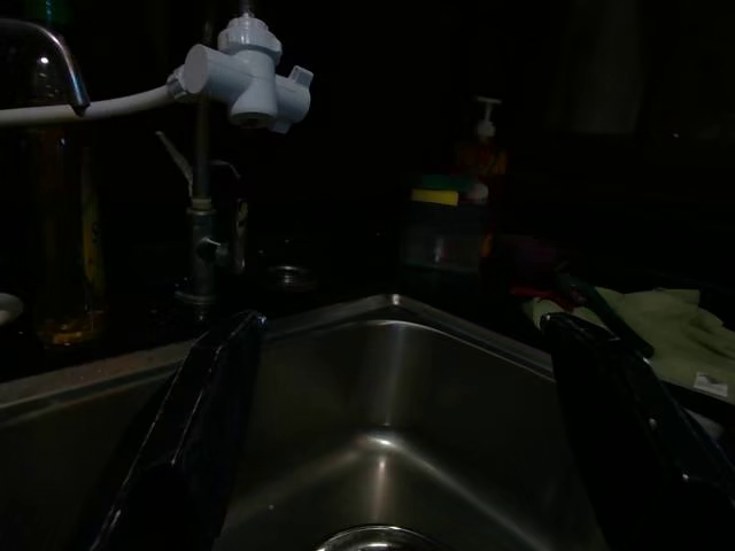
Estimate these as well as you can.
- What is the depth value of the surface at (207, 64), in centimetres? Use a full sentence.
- In camera coordinates, the surface at (207, 64) has a depth of 27.1 cm.
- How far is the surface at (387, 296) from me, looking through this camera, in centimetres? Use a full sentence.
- The surface at (387, 296) has a depth from the camera of 63.2 cm.
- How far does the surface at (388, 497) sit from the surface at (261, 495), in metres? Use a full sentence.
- As the crow flies, the surface at (261, 495) to the surface at (388, 497) is 0.145 m.
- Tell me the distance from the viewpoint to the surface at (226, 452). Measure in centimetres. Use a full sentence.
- The distance between the lens and the surface at (226, 452) is 8.0 cm.
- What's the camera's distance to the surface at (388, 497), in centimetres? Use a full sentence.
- Seen from the camera, the surface at (388, 497) lies at a depth of 54.2 cm.
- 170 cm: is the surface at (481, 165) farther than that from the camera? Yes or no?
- No.
